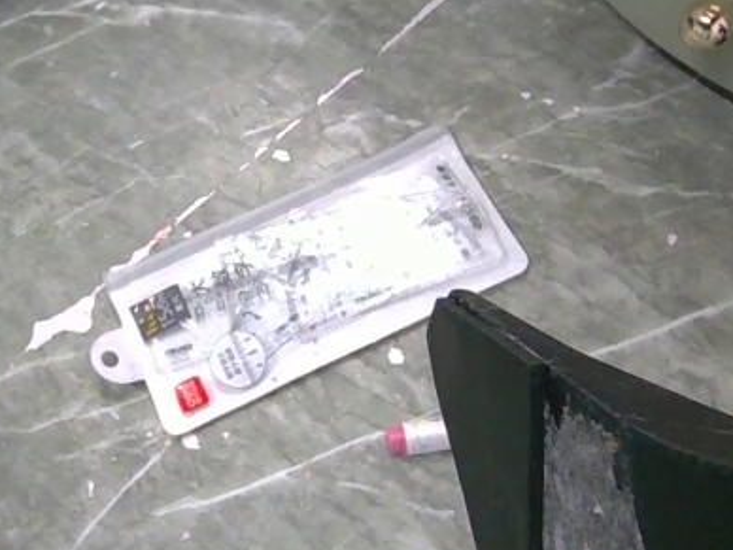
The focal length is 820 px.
Question: Pixel (569,431) closer than pixel (356,479)?
Answer: Yes.

Question: When you look at this photo, can you tell me which of the two, pixel (350,229) or pixel (509,354), is positioned farther away from the camera that took it? Reply in plain English.
Answer: Comparing pixel (509,354) and pixel (350,229), the more distant object is pixel (350,229).

Question: At what distance from the camera does pixel (53,212) appear? I need it in cm. Reply in plain English.
Answer: From where the picture was taken, pixel (53,212) is about 38.8 cm away.

Question: the depth at pixel (699,14)? I need it in cm. Reply in plain English.
Answer: The camera sees pixel (699,14) at a depth of 34.8 cm.

Question: What's the camera depth reading for pixel (681,339)? I need it in cm. Reply in plain English.
Answer: Pixel (681,339) lies at roughly 36.7 cm from the camera.

Question: Q: distance between pixel (53,212) and pixel (350,229)? I need it in cm. Reply in plain English.
Answer: Pixel (53,212) and pixel (350,229) sit about 14.7 cm from each other.

